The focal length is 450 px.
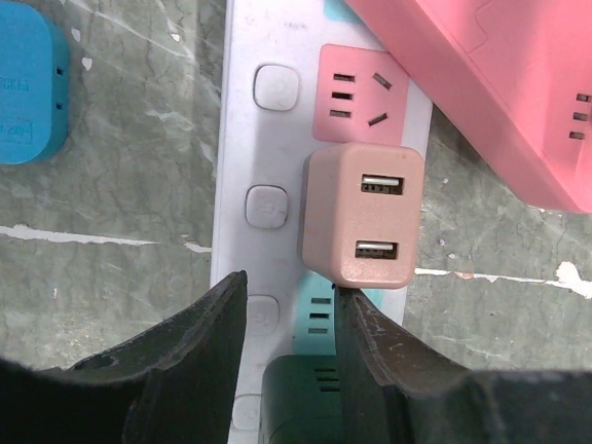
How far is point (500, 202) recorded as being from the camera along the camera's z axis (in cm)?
20.9

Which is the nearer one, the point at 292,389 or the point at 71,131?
the point at 292,389

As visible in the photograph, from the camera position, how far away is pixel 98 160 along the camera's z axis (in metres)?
0.181

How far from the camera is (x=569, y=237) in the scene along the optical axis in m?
0.217

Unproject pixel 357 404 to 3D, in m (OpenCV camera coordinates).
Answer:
(0.012, 0.035, 0.083)

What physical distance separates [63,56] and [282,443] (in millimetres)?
156

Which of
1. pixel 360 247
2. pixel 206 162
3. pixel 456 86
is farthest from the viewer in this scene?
pixel 206 162

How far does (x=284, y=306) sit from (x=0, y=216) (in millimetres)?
120

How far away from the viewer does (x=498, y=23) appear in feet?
0.434

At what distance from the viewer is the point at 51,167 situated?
0.588 feet

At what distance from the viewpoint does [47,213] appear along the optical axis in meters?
0.182

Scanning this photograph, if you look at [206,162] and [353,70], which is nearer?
[353,70]

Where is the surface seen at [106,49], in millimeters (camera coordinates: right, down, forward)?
(-74, -67, 174)

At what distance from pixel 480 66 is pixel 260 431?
14.3 cm

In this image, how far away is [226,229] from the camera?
0.162m

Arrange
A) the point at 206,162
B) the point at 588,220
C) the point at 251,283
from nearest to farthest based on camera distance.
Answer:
the point at 251,283
the point at 206,162
the point at 588,220

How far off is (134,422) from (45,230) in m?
0.153

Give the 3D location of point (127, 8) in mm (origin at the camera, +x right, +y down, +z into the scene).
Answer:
(-65, -82, 173)

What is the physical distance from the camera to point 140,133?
7.15 inches

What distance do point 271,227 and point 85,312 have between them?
9.4 cm

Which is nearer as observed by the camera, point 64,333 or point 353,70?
point 353,70

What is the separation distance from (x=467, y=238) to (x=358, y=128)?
8.6 cm

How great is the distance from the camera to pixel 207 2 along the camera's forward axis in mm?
176
